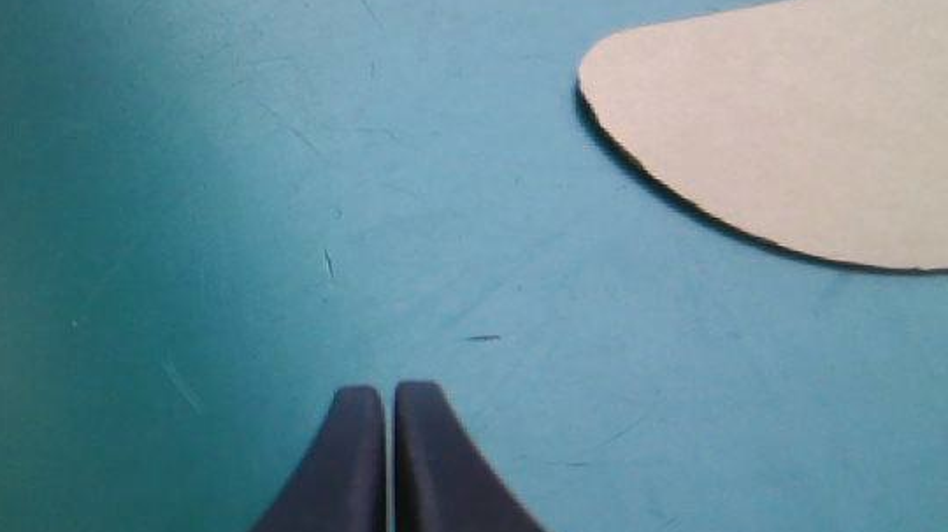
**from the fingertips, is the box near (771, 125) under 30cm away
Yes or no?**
yes

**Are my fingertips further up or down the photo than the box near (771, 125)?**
down

